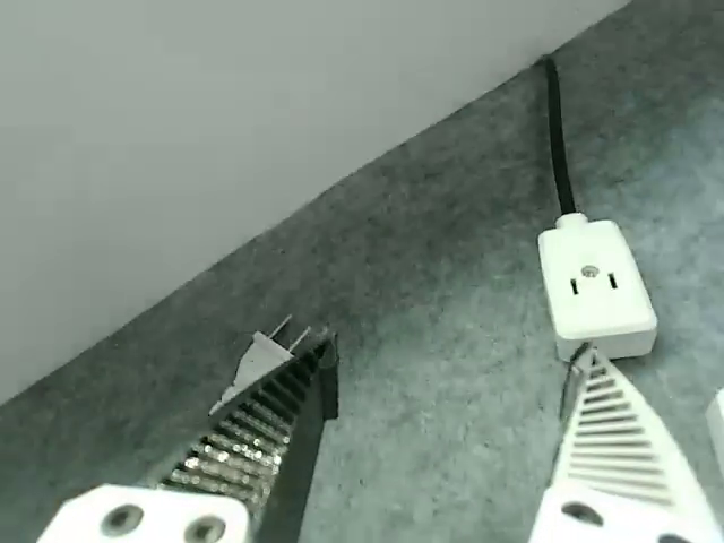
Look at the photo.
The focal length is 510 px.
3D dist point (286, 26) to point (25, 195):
12.6 cm
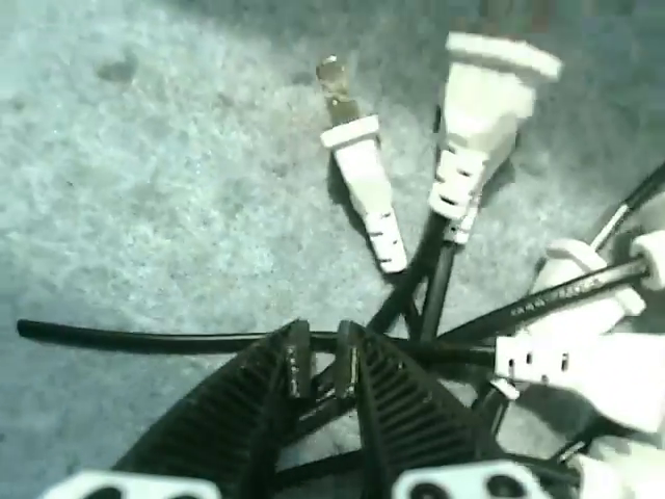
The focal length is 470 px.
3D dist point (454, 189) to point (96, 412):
10.7 cm
